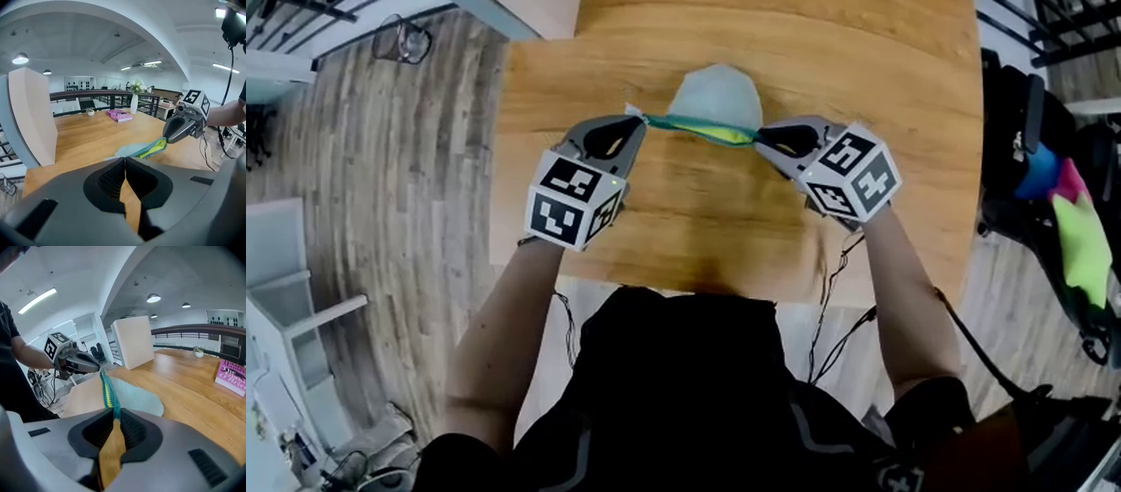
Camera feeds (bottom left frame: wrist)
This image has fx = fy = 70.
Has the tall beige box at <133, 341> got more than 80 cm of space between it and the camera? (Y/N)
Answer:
N
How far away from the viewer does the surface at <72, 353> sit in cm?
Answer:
21.0
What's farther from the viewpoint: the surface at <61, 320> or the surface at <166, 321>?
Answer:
surface at <166, 321>
